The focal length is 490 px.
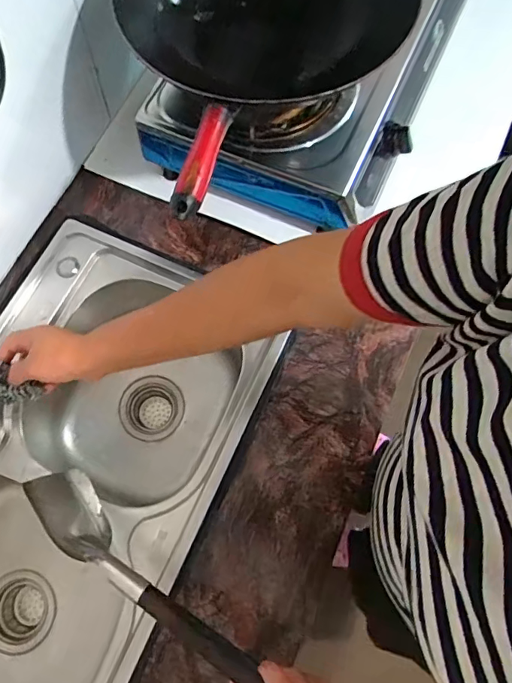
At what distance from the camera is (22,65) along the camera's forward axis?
60.8 cm

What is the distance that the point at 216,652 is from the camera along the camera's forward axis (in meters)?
0.442

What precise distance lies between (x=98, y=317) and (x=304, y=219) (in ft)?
1.136

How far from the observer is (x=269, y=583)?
1.919 feet

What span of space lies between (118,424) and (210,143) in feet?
1.597

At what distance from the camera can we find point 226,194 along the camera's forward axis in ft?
2.418

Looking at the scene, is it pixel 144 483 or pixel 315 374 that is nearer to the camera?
pixel 315 374

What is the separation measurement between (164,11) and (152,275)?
1.122 ft

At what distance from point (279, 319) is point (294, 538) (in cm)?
30.4

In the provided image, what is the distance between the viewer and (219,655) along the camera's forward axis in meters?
0.441

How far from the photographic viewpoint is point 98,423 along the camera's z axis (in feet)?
2.556

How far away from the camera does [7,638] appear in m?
0.706

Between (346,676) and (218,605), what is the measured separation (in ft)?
2.587

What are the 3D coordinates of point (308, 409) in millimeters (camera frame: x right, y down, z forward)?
(65, 89, 657)

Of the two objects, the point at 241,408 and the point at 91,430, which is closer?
the point at 241,408

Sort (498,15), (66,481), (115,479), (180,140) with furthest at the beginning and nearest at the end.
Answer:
(498,15) > (115,479) > (180,140) > (66,481)

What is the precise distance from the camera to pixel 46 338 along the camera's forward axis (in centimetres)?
50.2

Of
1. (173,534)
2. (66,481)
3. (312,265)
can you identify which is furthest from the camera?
(173,534)

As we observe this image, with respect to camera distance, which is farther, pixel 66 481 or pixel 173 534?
pixel 173 534

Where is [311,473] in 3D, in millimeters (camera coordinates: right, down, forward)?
(65, 164, 627)

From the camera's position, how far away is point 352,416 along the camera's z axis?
25.86 inches

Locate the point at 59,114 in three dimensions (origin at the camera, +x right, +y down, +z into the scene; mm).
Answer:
(-289, -330, 677)

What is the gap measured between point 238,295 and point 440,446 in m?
0.201
